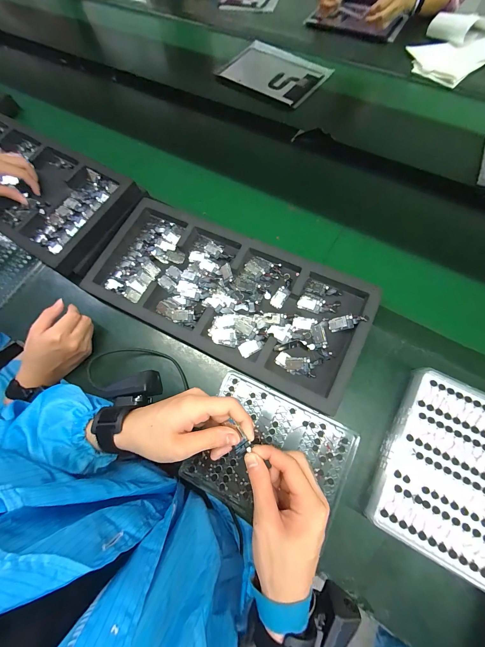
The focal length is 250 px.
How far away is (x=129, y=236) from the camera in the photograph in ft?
1.651

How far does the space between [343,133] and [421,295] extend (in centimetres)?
62.0

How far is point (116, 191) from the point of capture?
49.1cm

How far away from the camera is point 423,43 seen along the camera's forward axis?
0.677 m

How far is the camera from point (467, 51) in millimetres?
691

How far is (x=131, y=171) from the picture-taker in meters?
0.669

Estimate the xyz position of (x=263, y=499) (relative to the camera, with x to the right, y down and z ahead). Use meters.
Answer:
(0.020, 0.166, 0.238)

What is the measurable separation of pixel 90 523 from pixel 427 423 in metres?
0.404

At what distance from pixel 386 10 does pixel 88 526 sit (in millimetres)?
1215

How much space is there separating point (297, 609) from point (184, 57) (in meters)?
1.326

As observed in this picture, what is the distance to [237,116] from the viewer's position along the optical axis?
2.268 feet

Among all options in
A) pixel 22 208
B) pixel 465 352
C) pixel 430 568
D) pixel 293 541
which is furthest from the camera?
pixel 22 208

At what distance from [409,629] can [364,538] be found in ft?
0.318

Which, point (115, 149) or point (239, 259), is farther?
point (115, 149)

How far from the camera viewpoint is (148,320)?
0.439 m

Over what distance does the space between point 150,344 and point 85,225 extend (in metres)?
0.268

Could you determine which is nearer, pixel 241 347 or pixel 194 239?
pixel 241 347

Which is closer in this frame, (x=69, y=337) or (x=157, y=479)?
(x=157, y=479)

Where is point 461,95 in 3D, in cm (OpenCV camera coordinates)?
(58.0, -60.4, 66.5)

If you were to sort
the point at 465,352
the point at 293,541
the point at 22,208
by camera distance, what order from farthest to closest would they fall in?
1. the point at 22,208
2. the point at 465,352
3. the point at 293,541

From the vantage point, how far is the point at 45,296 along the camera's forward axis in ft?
1.602

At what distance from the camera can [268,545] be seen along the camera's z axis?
8.58 inches

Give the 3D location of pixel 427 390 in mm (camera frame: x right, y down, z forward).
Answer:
(260, 94, 354)
